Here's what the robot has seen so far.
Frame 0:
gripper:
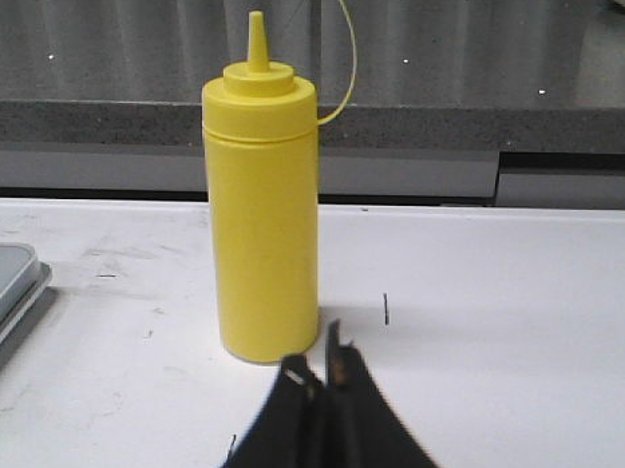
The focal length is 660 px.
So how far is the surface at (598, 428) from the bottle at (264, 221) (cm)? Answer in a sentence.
Measured point to point, the surface at (598, 428) and the bottle at (264, 221) are 20.9 cm apart.
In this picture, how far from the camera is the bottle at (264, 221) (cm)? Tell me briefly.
The bottle at (264, 221) is at a depth of 35.4 cm.
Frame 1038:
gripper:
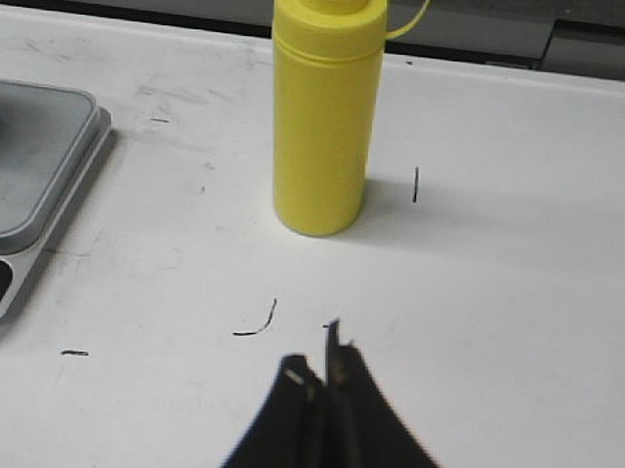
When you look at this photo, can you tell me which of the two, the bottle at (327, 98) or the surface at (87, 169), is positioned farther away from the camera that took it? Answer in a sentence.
Comparing the bottle at (327, 98) with the surface at (87, 169), the object at greater depth is the surface at (87, 169).
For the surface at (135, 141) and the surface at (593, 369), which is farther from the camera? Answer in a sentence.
Between the surface at (135, 141) and the surface at (593, 369), the object deeper in the scene is the surface at (135, 141).
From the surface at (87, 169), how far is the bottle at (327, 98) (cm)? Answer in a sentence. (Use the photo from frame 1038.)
The 3D distance between the surface at (87, 169) and the bottle at (327, 98) comes to 19.7 cm.
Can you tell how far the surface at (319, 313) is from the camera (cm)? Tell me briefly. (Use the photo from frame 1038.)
The depth of the surface at (319, 313) is 41.4 cm.
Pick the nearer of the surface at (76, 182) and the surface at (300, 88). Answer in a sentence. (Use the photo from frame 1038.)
Checking the surface at (76, 182) against the surface at (300, 88), the one with less depth is the surface at (300, 88).
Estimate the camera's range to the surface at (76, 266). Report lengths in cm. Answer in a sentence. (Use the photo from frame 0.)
The z-distance from the camera to the surface at (76, 266) is 50.9 cm.
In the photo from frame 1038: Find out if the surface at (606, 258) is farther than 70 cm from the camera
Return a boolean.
False
